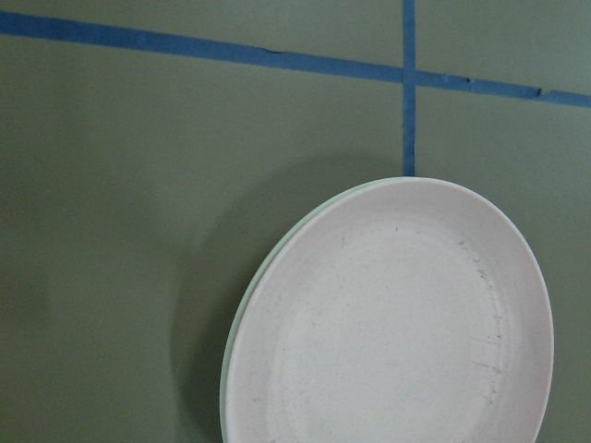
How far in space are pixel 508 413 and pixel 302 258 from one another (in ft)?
0.607

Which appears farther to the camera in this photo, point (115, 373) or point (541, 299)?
point (541, 299)

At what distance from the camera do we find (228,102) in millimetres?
235

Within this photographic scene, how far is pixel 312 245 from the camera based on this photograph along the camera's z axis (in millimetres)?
225

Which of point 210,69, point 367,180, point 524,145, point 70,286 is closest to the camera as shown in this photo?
point 70,286

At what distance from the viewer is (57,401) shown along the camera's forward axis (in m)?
0.207

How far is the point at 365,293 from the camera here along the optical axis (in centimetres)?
25.2

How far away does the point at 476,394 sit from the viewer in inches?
11.26

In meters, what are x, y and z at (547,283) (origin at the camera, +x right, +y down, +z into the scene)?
(0.199, 0.047, 0.339)

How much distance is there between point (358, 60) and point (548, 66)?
16.9cm

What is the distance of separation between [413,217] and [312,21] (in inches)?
5.09

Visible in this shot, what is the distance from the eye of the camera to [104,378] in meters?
0.216

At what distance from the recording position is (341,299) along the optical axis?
0.806ft

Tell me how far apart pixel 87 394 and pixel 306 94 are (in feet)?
0.650

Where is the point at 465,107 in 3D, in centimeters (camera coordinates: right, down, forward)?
(11.8, -8.1, 29.9)

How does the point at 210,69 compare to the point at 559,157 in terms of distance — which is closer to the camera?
the point at 210,69

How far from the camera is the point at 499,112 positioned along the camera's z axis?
31.1 cm

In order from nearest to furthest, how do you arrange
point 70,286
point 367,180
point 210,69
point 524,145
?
point 70,286, point 210,69, point 367,180, point 524,145

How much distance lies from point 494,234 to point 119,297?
0.225 metres

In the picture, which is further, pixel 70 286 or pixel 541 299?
pixel 541 299

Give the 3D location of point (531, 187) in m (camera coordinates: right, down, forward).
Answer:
(0.180, -0.028, 0.328)

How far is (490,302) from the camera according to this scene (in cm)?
28.7

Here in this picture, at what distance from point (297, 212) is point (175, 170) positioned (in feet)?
0.238
